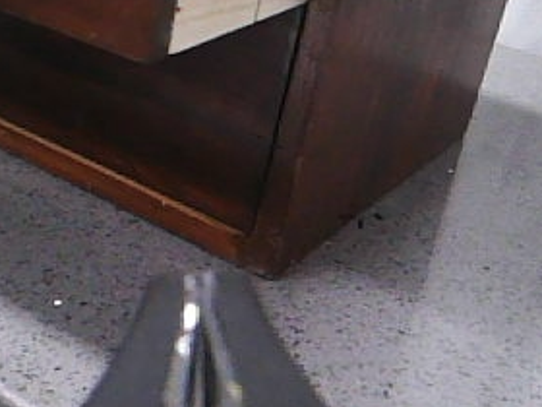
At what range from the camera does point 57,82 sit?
40.6 cm

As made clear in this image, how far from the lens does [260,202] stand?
37.2cm

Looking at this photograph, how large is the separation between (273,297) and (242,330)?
0.278 meters

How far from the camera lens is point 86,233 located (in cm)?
38.7

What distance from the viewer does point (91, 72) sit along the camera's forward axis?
39.5cm

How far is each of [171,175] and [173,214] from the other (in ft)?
0.052

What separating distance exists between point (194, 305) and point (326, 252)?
1.029ft

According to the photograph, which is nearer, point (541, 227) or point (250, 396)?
point (250, 396)

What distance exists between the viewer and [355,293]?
39.0 centimetres

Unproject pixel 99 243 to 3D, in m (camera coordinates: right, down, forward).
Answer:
(-0.069, 0.016, 0.383)

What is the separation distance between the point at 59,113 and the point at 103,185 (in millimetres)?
38

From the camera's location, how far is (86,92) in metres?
0.400

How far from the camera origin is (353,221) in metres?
0.446

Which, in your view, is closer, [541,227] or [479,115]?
[541,227]

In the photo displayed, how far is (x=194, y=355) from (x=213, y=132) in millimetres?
283

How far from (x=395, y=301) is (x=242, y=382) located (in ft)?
1.015

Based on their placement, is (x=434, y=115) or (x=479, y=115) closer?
(x=434, y=115)

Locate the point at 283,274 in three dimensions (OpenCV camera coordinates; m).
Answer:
(0.005, 0.028, 0.391)

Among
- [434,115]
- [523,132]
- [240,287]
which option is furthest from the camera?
[523,132]

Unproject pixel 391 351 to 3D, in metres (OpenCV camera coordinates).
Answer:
(0.044, 0.053, 0.361)

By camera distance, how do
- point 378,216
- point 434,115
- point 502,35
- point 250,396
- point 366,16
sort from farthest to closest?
point 502,35
point 434,115
point 378,216
point 366,16
point 250,396

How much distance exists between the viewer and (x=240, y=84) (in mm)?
359

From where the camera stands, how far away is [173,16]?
0.256 meters
